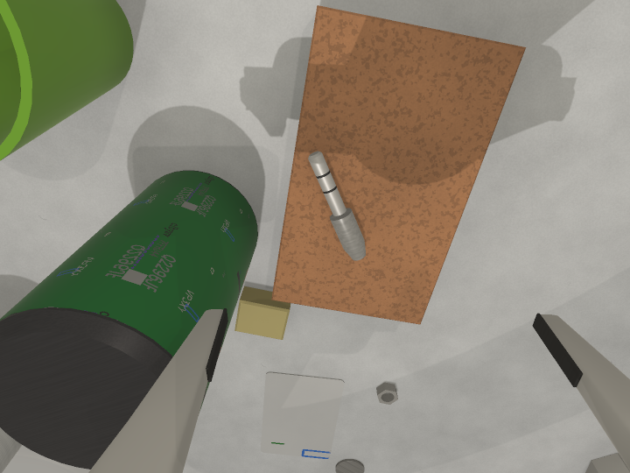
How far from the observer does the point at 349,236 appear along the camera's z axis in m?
0.182

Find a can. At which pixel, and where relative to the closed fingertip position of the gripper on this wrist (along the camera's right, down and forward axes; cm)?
(121, 314), offset (-7.2, -0.2, -0.8)

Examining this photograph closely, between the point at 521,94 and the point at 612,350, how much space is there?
17.9cm

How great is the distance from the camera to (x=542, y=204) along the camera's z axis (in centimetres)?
21.3

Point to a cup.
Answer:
(57, 62)

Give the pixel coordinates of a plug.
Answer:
(339, 212)

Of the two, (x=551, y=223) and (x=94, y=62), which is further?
(x=551, y=223)

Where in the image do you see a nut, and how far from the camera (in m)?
(388, 397), 0.280 m

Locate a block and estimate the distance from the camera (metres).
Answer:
(262, 314), 0.234 metres

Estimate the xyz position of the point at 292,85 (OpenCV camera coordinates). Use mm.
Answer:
(-10, -71, 191)

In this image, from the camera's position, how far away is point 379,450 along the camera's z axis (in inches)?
12.24

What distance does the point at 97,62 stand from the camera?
0.489 ft

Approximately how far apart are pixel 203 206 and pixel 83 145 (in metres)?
0.083

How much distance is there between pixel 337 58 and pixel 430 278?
0.112 m

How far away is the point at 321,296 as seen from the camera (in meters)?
0.211

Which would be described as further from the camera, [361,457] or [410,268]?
[361,457]

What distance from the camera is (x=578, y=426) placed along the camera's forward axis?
290 mm

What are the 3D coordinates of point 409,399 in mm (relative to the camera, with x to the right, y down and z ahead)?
(66, 114, 284)

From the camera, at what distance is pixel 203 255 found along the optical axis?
0.503 ft

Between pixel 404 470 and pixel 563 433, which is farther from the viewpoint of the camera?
pixel 404 470

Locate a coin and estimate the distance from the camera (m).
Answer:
[349,466], 0.318 m

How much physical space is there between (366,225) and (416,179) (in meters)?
0.031

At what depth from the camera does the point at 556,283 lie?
0.236 m
